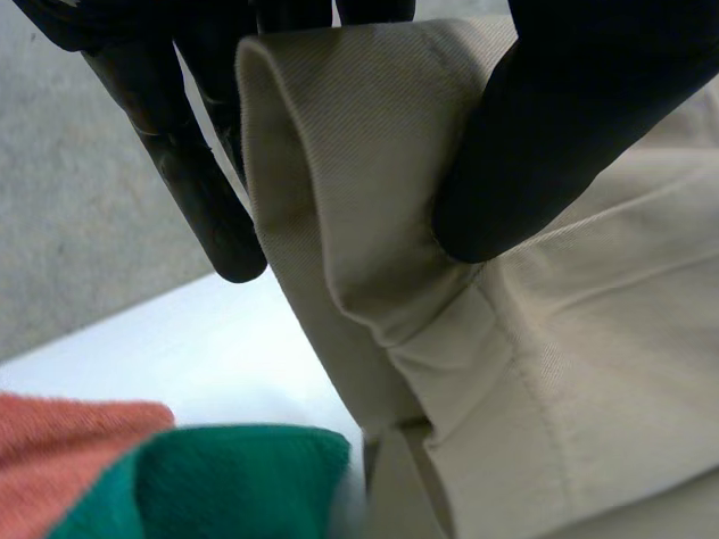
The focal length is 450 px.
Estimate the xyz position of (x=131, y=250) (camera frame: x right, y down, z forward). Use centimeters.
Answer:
(-29.4, -2.4, 57.2)

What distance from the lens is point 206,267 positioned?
2.061 ft

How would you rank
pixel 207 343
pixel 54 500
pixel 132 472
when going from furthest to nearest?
pixel 207 343
pixel 54 500
pixel 132 472

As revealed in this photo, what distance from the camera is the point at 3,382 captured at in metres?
0.47

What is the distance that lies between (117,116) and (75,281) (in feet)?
0.68

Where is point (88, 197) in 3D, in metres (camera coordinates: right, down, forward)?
(-0.326, -0.087, 0.534)

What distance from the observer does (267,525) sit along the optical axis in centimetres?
18.6

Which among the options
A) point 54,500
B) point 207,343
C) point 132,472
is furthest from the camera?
point 207,343

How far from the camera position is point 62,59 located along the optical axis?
0.49 metres

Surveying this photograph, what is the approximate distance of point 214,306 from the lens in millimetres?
550

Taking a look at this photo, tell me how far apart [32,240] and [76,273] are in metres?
0.06

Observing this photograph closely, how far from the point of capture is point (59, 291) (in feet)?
1.77

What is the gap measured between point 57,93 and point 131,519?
0.52 m

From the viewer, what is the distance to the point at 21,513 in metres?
0.19

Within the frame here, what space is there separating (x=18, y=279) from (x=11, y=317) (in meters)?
0.05

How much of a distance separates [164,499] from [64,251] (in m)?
0.48

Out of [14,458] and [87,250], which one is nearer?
[14,458]

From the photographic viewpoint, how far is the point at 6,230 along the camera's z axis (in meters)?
0.50

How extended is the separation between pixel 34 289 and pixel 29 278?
0.01 metres

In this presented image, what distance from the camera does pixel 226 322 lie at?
51.6cm

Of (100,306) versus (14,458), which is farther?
(100,306)

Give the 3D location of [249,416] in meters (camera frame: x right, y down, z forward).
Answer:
(-0.095, 0.128, 0.386)

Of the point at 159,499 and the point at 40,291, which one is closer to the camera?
the point at 159,499
